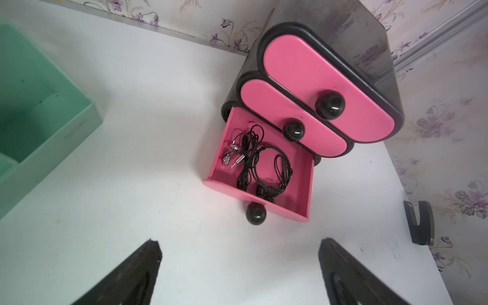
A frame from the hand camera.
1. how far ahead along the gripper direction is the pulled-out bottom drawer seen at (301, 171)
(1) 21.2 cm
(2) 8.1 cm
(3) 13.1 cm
1
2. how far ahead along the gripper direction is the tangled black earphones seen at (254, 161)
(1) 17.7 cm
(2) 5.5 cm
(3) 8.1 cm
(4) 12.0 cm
1
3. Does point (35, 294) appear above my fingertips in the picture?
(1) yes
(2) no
2
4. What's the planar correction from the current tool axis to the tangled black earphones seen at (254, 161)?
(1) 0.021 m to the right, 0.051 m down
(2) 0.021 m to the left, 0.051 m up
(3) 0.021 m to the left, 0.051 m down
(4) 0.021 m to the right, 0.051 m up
1
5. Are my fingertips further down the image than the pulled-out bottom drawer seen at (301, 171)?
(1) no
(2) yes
2
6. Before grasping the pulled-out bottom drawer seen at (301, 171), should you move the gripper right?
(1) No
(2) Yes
2
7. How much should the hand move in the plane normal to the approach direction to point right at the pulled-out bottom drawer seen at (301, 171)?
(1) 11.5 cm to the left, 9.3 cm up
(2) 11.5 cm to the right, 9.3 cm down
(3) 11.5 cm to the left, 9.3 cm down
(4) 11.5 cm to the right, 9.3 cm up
2
